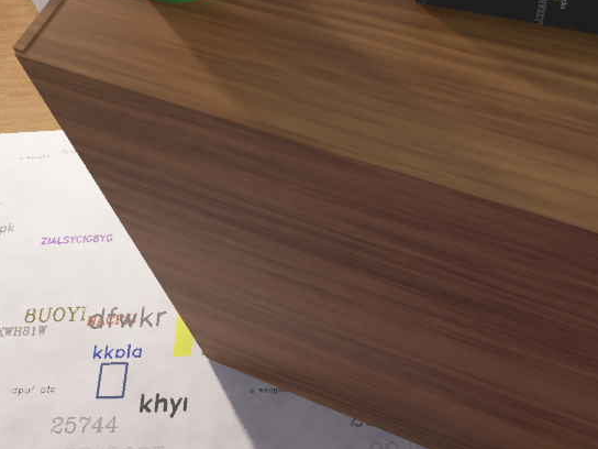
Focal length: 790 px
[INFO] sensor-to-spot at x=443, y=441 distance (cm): 73.0
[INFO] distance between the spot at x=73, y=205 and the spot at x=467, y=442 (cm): 55.3
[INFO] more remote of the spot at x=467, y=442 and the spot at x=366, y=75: spot at x=467, y=442
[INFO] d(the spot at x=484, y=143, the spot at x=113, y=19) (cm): 21.7
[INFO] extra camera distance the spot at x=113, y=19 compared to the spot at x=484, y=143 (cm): 6.9
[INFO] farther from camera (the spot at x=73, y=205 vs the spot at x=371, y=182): spot at x=73, y=205
